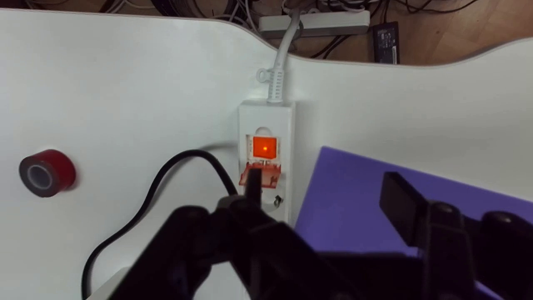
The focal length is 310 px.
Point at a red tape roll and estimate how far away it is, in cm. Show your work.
Pixel: (47, 171)
Opposite edges: (38, 153), (57, 192)
Size in pixels = sqrt((57 - 38)**2 + (192 - 153)**2) = 43 px
Real size ~ 4.8 cm
Distance from the camera = focal length * real size / size in pixels = 310 * 4.8 / 43 = 34.6 cm
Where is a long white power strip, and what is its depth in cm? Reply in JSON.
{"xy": [348, 24], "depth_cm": 89.6}
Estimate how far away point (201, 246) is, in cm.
11.0
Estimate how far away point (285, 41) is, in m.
0.28
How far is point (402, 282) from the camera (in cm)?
8.5
